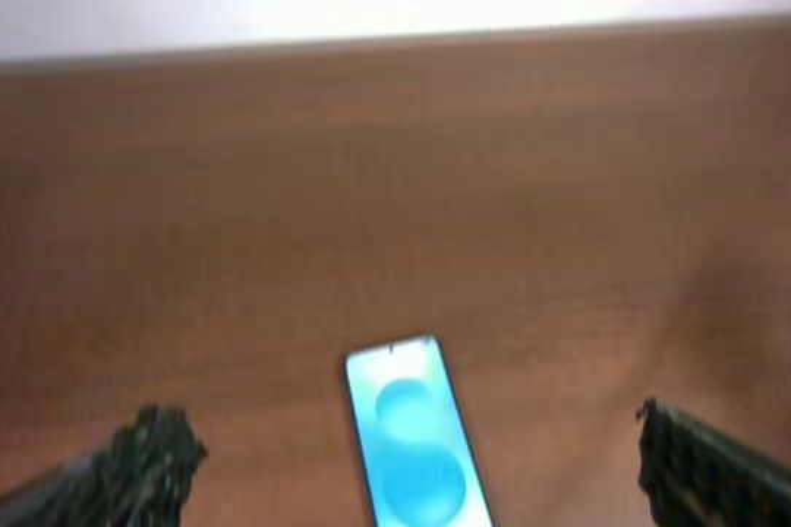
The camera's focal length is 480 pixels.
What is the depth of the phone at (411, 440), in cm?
33.4
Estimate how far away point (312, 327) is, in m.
0.379
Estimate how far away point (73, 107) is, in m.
0.482
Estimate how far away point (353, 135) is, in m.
0.488
